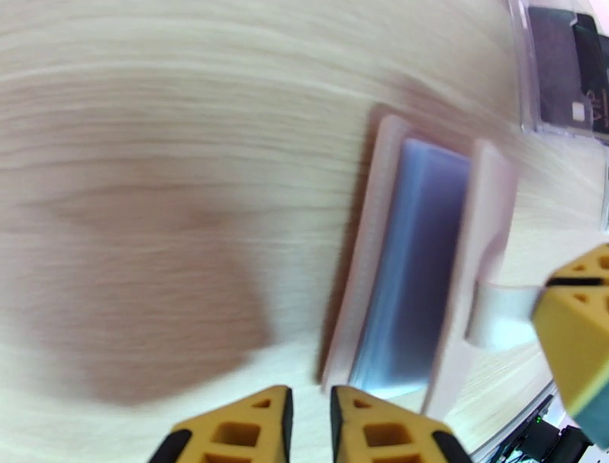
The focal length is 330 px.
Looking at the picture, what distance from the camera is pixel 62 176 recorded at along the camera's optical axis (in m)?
0.066

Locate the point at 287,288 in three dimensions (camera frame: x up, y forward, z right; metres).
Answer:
(-0.018, 0.102, -0.005)

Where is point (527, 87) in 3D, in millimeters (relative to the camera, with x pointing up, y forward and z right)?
(87, 141, 134)

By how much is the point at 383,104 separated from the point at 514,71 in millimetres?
112

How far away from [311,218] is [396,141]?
4.2cm

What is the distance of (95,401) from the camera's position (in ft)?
0.259

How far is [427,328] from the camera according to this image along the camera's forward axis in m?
0.114

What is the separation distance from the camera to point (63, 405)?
0.073m

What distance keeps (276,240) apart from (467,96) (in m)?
0.106

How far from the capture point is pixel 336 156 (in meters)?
0.100

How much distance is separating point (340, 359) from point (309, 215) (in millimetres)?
56

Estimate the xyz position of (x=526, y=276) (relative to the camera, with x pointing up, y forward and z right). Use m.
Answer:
(-0.031, 0.183, 0.155)

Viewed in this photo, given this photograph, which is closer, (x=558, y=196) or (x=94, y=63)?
(x=94, y=63)

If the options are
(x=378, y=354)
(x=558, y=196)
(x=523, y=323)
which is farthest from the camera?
(x=558, y=196)

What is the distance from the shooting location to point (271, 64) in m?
0.084

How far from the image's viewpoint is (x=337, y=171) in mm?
101

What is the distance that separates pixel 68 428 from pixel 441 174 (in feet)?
0.547

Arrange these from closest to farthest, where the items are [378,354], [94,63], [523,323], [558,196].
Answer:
[94,63]
[523,323]
[378,354]
[558,196]

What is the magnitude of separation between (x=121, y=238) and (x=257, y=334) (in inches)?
2.06

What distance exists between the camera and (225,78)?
0.080m

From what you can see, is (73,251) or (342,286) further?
(342,286)

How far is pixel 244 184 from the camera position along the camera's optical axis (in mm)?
89

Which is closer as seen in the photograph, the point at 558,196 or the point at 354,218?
the point at 354,218
